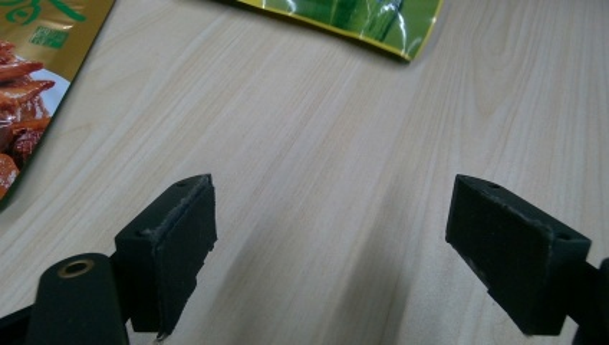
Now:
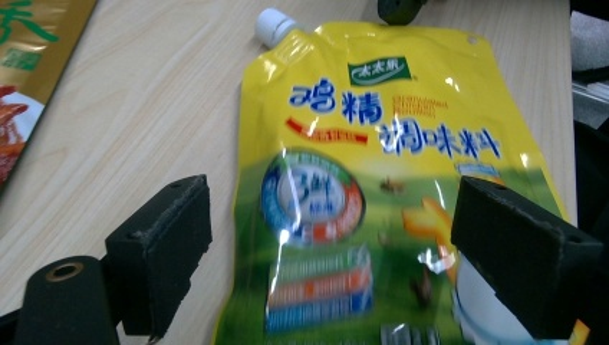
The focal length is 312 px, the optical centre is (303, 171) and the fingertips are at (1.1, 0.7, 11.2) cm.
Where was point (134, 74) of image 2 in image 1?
[158, 53]
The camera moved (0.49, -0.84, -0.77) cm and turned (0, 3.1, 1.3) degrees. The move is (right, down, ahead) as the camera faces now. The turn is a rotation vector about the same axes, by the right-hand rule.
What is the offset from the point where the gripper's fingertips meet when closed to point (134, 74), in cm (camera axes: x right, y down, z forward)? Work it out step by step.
In image 1: (158, 53)
Lens distortion: small
Corrected for the turn = (158, 53) rotated by (0, -3.1, -1.3) degrees = (134, 53)
Disparity in y = 53 − 74 = -21 px
Pixels from centre = 53 − 171 = -118 px
Depth = (focal length × move down − pixels from centre × move ahead) ÷ disparity = (312 × (-0.84) − (-118) × (-0.77)) ÷ (-21) = (-262.08 − 90.86) ÷ (-21) = -352.94 ÷ (-21) = 16.8 cm
Right of the camera = (x − centre x) × depth ÷ focal length = (134 − 303) × 16.8 ÷ 312 = -9.1 cm
Down from the camera = (y − centre y) × depth ÷ focal length = (74 − 171) × 16.8 ÷ 312 = -5.2 cm
From the fingertips = (right, down, depth) − fingertips = (-9.1, -5.2, 16.8) − (1.1, 0.7, 11.2) = (-10.2, -5.9, 5.6) cm
Between the fingers? no
